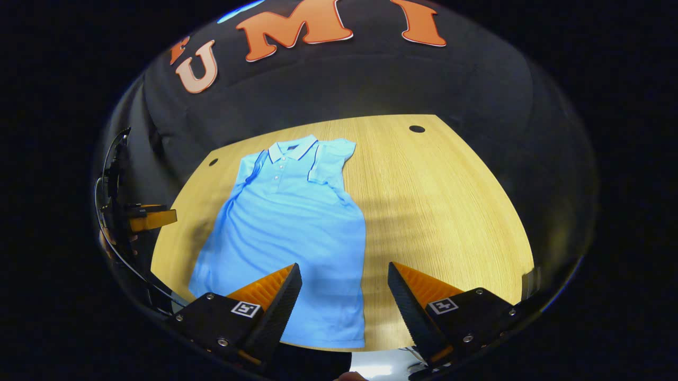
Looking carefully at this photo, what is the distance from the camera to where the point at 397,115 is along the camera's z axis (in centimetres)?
56.4

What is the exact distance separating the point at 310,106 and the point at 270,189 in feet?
1.30

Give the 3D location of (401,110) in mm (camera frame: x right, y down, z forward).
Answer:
(234, -362, 543)

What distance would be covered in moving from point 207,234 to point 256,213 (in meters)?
0.15

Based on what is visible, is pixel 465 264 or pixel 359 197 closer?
pixel 465 264

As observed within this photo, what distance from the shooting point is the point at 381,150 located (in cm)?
42.0

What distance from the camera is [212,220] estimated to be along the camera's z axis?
33.2cm

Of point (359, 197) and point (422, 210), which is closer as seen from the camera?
point (422, 210)

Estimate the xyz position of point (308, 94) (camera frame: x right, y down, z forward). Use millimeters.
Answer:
(-110, -396, 492)

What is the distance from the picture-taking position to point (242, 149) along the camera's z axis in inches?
23.44

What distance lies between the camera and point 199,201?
39.9 centimetres

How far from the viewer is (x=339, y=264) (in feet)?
0.74

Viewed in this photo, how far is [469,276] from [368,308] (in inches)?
6.04

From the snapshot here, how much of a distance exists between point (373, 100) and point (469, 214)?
0.51 meters

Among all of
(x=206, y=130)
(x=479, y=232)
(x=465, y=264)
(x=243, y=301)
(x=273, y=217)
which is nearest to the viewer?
(x=243, y=301)

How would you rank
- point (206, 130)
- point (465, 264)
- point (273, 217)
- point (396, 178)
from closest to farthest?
point (465, 264) → point (273, 217) → point (396, 178) → point (206, 130)

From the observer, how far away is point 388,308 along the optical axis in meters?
0.17

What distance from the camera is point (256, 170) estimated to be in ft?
1.40

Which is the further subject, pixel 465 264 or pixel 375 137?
pixel 375 137

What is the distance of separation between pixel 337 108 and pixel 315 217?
1.577ft

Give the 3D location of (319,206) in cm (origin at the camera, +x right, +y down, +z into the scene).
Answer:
(-3.8, 2.4, 30.6)

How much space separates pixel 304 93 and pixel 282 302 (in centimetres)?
63.1

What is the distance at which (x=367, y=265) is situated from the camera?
21.9 cm
